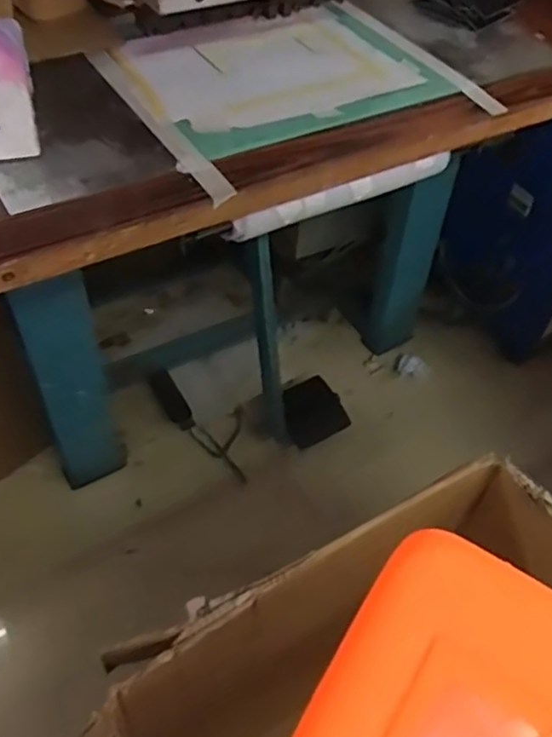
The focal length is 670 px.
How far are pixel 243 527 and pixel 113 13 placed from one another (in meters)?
0.849

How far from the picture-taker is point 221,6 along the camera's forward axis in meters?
0.633

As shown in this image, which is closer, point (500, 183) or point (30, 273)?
point (30, 273)

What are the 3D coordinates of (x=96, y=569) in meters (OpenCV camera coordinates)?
(-0.297, 0.331, 1.125)

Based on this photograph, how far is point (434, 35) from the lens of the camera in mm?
801

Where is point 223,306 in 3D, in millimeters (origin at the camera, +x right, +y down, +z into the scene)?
(-116, -139, 1474)

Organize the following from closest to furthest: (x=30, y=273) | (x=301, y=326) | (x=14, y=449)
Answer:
(x=30, y=273) < (x=14, y=449) < (x=301, y=326)

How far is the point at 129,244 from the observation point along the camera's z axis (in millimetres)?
556

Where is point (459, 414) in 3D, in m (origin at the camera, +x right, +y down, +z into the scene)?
(0.389, 0.096, 1.426)

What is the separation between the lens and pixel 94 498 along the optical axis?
1174 millimetres

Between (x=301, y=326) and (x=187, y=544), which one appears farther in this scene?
(x=301, y=326)

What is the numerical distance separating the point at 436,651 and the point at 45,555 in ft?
3.188

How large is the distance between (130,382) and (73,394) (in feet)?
0.949

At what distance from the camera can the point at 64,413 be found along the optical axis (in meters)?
1.060

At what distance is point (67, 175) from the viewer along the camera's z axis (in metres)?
0.581

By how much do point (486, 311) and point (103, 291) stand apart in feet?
2.689

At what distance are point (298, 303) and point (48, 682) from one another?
2.739ft

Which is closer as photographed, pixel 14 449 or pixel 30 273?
pixel 30 273

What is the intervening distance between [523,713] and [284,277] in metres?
1.161

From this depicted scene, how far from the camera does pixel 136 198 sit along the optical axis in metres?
0.559

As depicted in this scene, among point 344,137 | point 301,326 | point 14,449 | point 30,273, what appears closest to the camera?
point 30,273

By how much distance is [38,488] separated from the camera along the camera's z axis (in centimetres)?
117.3

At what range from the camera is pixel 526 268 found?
1.319 metres
